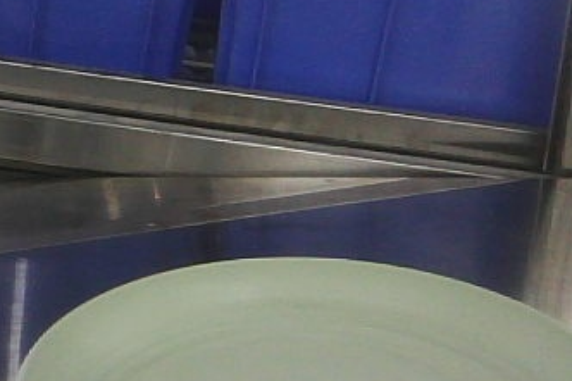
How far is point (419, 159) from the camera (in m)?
0.692
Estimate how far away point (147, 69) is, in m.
0.775
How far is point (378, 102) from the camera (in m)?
0.715
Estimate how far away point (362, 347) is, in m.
0.396
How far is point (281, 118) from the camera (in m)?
0.691
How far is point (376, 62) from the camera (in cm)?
70.3
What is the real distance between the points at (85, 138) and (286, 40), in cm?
18.8
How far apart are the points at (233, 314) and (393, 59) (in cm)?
38.6
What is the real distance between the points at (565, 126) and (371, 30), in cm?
17.0
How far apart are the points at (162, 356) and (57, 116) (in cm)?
35.9
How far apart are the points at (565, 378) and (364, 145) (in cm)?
38.6
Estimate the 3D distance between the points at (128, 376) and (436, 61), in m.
0.461
